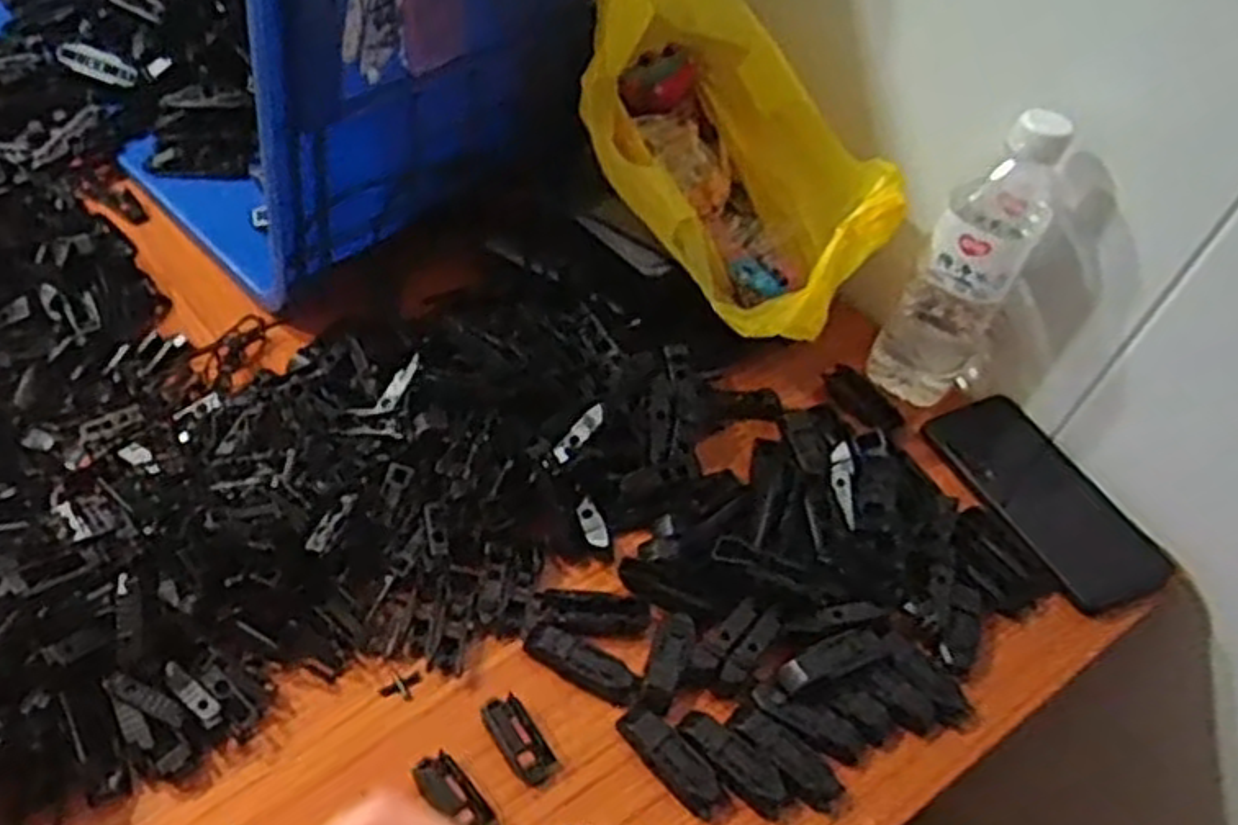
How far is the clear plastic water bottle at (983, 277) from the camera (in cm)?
66.9
